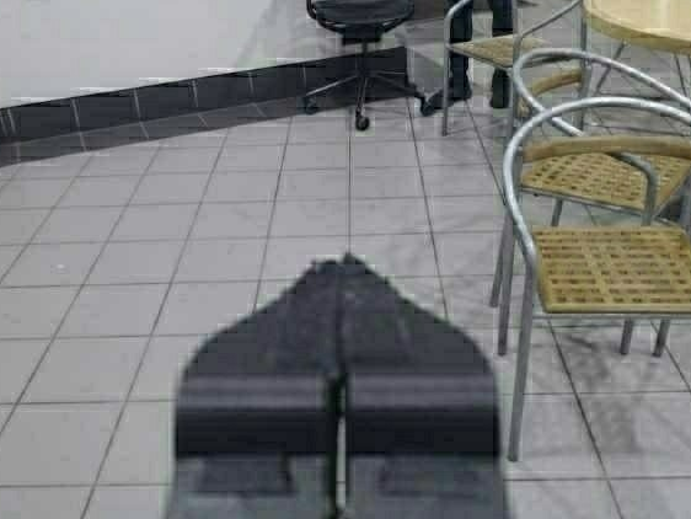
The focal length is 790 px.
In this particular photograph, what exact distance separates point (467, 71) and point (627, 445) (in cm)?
232.2

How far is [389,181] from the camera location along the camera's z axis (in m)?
2.968

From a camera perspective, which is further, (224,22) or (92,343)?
(224,22)

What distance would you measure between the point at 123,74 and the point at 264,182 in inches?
38.47

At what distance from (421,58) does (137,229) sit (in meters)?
2.150

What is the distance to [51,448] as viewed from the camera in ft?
6.107

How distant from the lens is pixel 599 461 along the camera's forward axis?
1.722 meters

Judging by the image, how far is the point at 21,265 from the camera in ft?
8.479

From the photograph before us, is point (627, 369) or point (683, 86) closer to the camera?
point (627, 369)

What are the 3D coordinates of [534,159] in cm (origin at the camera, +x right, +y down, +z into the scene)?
(42.0, -22.4, 175.5)

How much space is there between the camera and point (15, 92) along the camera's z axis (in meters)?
3.383

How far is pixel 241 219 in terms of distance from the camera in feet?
9.073

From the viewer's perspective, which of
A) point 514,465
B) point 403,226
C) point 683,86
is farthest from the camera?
point 683,86

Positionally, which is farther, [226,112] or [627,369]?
[226,112]

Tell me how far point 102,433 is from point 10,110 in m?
2.033

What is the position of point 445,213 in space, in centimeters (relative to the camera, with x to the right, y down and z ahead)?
(34.4, -15.9, 272.4)

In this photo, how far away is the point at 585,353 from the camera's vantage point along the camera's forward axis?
2039 millimetres

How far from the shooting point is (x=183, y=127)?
3.546 metres

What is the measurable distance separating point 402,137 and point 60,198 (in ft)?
4.504

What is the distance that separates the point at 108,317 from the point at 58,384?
0.949 ft

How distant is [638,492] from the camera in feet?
5.382

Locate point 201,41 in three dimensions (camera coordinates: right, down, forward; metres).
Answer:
(-0.643, -0.975, 3.537)

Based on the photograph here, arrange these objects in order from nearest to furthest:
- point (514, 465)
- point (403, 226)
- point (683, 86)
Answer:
point (514, 465)
point (403, 226)
point (683, 86)
